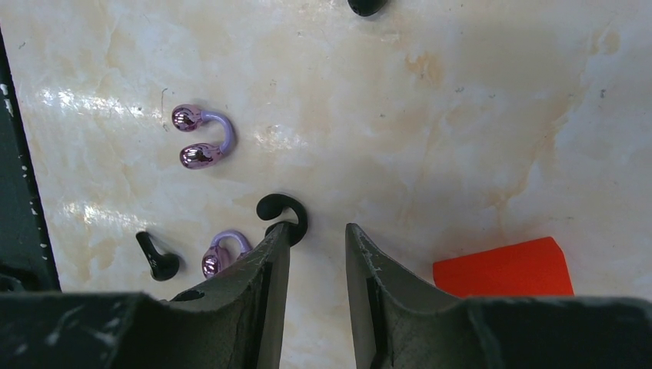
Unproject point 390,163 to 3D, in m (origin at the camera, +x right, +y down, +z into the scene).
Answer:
(0.028, -0.010, 0.143)

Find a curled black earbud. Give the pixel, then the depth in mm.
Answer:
(271, 206), 157 mm

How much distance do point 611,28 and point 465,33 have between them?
0.148 ft

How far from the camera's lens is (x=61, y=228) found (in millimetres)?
209

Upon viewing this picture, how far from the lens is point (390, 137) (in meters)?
0.14

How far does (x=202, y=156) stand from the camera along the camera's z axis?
14.9cm

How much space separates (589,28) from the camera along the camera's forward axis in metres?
0.11

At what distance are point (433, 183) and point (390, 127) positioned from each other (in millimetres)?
30

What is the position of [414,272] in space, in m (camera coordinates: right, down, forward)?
(0.042, 0.041, 0.159)

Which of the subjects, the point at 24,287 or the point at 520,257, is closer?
the point at 520,257

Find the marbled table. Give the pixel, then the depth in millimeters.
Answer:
(461, 115), 129 millimeters

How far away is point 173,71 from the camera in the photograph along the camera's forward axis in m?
0.15

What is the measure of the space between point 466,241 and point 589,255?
48 mm

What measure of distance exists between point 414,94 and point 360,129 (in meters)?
0.03

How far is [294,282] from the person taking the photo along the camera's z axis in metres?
0.18

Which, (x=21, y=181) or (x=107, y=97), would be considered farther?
(x=21, y=181)

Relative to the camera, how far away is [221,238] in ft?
0.58

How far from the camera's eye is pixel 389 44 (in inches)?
4.96
